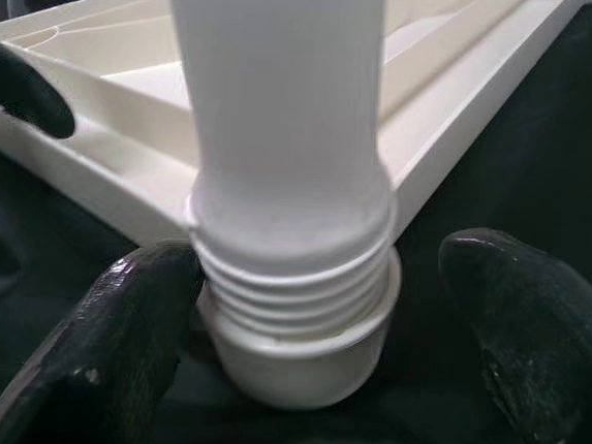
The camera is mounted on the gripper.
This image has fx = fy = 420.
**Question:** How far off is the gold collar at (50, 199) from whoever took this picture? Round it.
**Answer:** Not in frame

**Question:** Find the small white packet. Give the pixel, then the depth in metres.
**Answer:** Not visible

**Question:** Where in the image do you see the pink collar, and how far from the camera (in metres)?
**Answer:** Pink collar not visible

